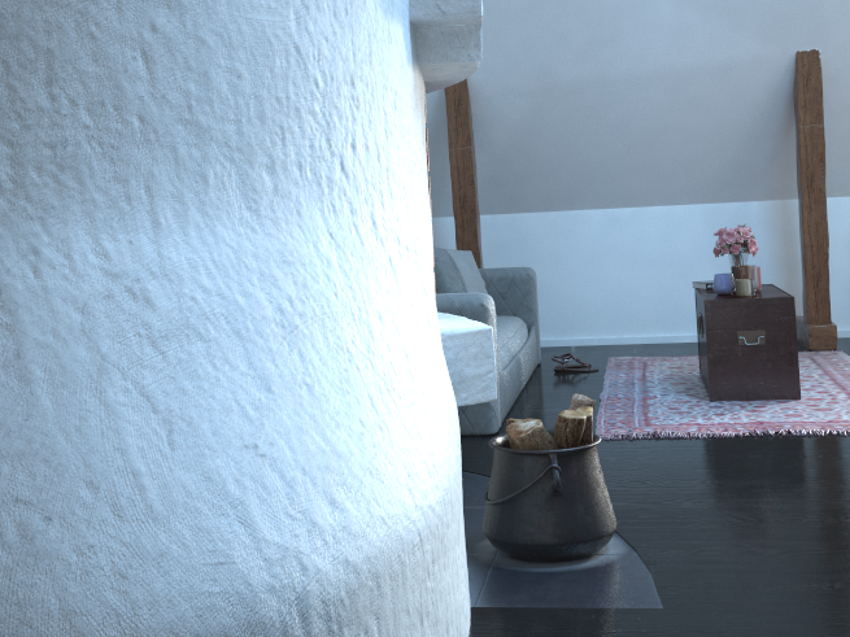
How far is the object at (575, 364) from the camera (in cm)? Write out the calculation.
Edges: (554, 370), (596, 368)
Real size ≈ 25.0 cm
Size in the image = √((596 − 554)² + (370 − 368)²) = 42 px
Focal length ≈ 1150 px
Distance = focal length × real size / size in the image = 1150 × 25.0 / 42 = 684.5 cm
